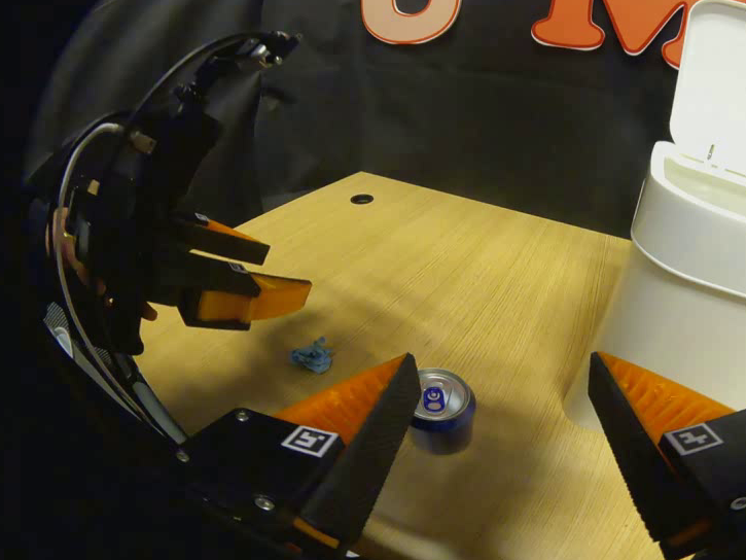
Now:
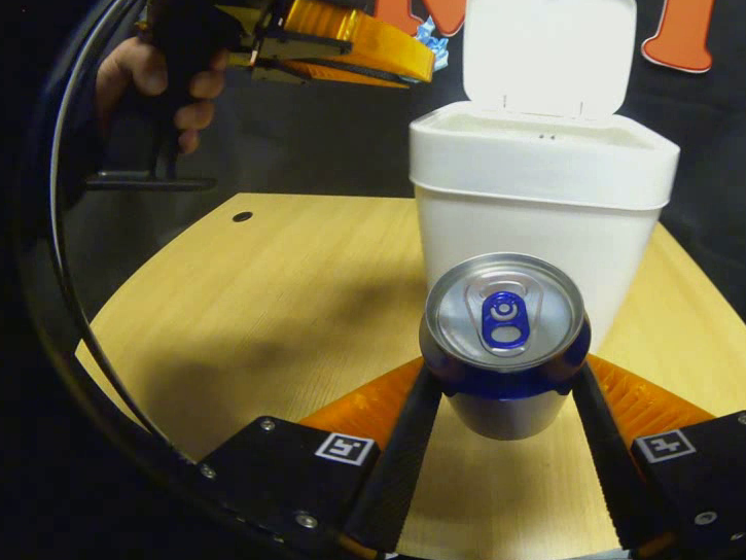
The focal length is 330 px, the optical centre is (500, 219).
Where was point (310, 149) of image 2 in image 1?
[453, 145]
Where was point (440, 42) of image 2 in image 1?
[616, 58]
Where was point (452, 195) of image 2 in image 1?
[687, 281]
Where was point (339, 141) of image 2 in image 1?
[487, 143]
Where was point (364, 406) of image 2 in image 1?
on the gripper
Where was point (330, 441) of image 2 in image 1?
on the gripper
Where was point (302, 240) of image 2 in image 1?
[424, 242]
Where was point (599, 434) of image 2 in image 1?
on the gripper
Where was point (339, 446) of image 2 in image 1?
on the gripper
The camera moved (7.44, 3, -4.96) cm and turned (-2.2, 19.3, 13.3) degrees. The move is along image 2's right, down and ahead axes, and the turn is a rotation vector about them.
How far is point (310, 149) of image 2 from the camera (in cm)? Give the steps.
Match in image 1: (453, 145)
Lens distortion: too large to triangulate
Depth ≈ 63.5 cm
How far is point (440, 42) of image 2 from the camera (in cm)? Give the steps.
Match in image 1: (616, 58)
Lens distortion: too large to triangulate
Depth ≈ 48.3 cm
